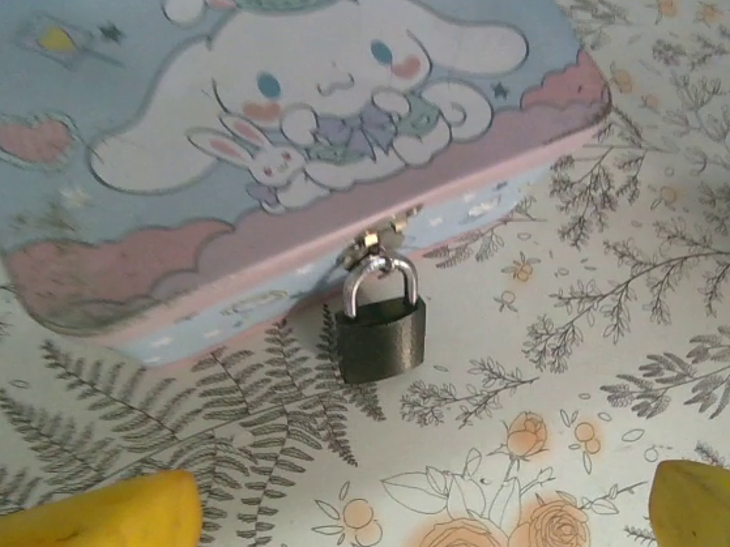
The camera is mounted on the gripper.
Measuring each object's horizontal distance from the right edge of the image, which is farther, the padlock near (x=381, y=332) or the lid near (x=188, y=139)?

The lid

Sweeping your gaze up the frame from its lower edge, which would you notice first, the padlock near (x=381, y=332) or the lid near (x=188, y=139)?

The padlock

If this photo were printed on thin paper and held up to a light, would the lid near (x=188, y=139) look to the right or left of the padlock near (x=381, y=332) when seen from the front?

Left

